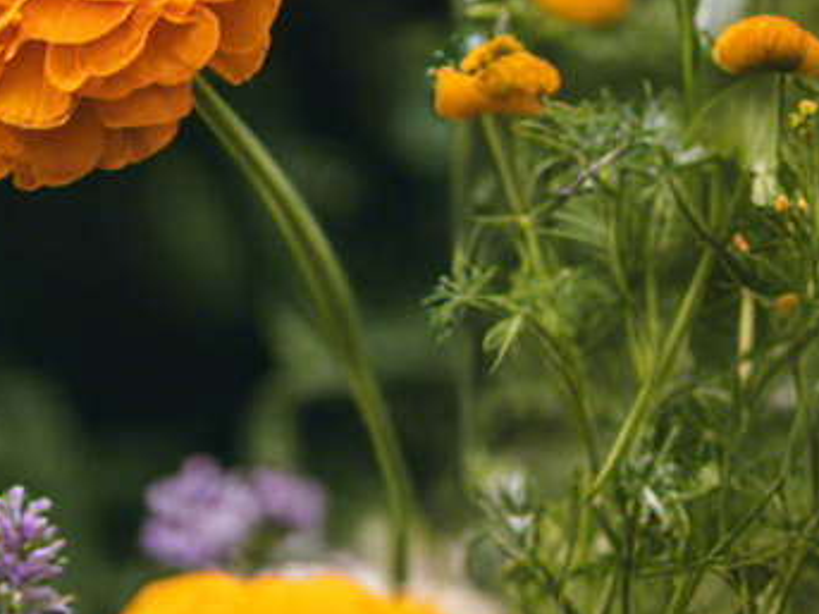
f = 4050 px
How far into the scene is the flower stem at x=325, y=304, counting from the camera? Approximately 44.8 cm.
